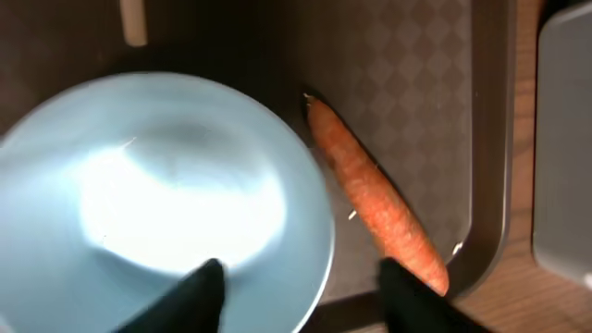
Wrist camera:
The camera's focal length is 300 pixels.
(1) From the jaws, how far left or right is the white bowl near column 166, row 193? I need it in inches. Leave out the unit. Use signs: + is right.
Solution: -2.3
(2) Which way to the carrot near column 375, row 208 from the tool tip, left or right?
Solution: right
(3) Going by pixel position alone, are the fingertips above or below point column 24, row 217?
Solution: Below
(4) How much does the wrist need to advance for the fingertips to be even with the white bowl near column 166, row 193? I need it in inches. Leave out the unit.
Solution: 1.9
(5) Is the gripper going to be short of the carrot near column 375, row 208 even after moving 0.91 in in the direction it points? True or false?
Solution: True
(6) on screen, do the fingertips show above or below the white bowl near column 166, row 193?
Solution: Below
